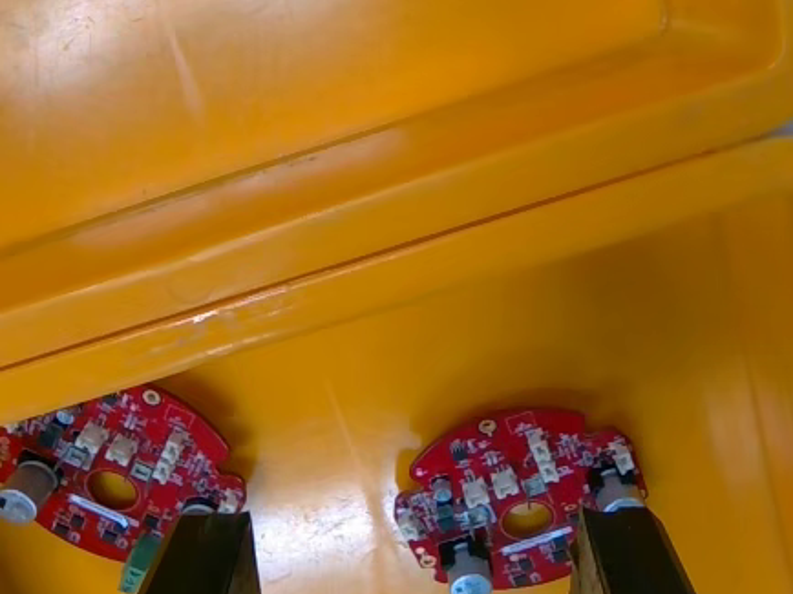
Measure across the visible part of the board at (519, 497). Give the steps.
True size ≈ 9.0 cm
Endpoints: (405, 541), (634, 455)
Size in the image = sqrt((634 - 405)^2 + (541 - 455)^2) = 245 px
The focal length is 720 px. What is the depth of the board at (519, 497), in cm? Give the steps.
Depth = focal length * true size / size in the image = 720 * 9.0 / 245 = 26.4 cm
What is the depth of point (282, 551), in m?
0.28
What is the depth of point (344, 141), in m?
0.24
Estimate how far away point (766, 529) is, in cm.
28.1
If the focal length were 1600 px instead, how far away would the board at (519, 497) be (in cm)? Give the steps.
Depth = focal length * true size / size in the image = 1600 * 9.0 / 245 = 58.8 cm
